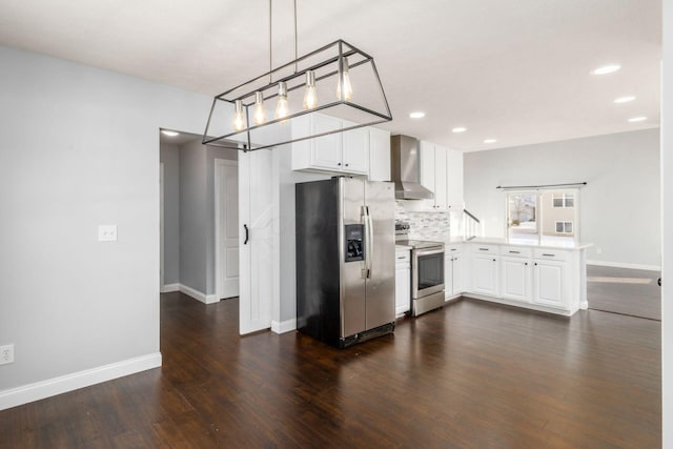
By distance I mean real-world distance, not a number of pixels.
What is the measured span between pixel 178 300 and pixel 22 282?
298 centimetres

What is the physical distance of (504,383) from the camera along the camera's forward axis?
9.11 ft

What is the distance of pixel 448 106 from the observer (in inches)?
150

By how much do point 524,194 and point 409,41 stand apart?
26.9 ft

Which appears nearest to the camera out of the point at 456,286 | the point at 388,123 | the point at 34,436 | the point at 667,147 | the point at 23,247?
the point at 667,147

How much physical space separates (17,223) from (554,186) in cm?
954

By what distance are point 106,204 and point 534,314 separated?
4.90 metres

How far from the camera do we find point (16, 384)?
8.16ft

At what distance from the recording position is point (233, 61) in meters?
2.66

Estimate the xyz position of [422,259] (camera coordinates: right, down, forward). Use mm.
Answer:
(1102, 446, 4625)

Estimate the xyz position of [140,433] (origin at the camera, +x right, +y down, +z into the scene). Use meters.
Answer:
(-1.18, 1.26, 2.17)

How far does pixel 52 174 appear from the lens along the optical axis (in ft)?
8.56

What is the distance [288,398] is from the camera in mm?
2578

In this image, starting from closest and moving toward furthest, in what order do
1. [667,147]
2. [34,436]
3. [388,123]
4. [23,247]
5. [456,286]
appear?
[667,147] → [34,436] → [23,247] → [388,123] → [456,286]

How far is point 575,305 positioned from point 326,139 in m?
3.88

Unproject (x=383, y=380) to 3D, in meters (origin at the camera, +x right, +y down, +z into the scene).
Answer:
(0.37, 1.23, 2.84)

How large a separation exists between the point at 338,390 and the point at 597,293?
16.4 ft

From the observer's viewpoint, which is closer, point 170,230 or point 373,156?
point 373,156

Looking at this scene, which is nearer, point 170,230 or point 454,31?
point 454,31

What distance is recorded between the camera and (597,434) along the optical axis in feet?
7.02

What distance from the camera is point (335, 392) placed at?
2648 millimetres

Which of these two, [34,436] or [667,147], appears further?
[34,436]

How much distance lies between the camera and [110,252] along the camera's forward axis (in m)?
2.87
